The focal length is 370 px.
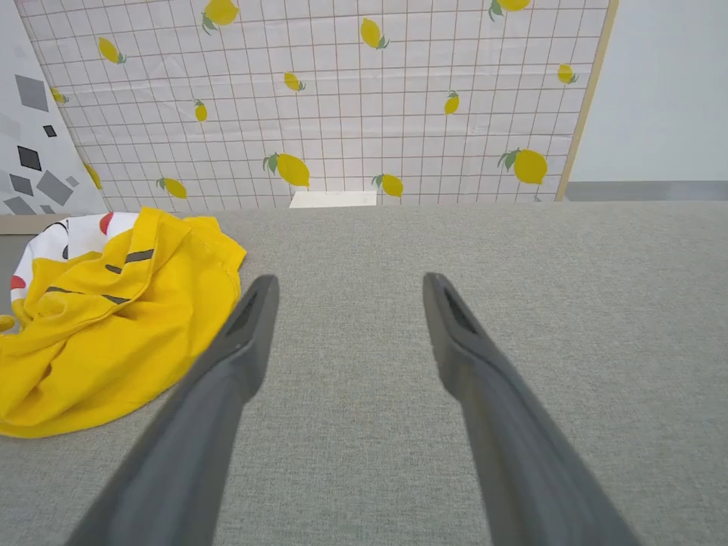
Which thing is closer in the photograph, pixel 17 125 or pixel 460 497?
pixel 460 497

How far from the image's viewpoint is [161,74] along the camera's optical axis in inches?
31.17

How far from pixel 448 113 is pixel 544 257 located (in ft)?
1.97

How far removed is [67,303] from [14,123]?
1042 millimetres

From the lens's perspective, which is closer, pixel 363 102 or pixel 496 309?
pixel 496 309

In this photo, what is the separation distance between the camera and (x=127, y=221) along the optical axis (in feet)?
0.85

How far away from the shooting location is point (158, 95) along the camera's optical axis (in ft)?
2.69

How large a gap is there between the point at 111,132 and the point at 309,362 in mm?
956

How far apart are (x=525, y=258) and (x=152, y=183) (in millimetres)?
979

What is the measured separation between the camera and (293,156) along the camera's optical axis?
0.91 m

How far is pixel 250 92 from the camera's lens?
81.7 cm

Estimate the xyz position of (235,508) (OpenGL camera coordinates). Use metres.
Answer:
(-0.068, -0.125, -0.193)

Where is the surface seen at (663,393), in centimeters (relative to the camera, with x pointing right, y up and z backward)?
(18.7, -7.5, -24.1)

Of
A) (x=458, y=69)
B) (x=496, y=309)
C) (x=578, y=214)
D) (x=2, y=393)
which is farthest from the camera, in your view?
(x=458, y=69)

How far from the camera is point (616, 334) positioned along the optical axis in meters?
0.28

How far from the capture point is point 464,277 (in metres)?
0.33

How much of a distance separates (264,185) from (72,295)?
785 millimetres

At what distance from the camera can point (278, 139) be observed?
34.87 inches

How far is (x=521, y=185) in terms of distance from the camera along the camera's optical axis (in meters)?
0.94

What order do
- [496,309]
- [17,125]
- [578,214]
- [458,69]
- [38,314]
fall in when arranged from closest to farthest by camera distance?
[38,314] → [496,309] → [578,214] → [458,69] → [17,125]

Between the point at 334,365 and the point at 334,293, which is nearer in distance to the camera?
the point at 334,365

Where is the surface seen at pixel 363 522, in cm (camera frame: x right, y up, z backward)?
(0.0, -12.7, -18.9)
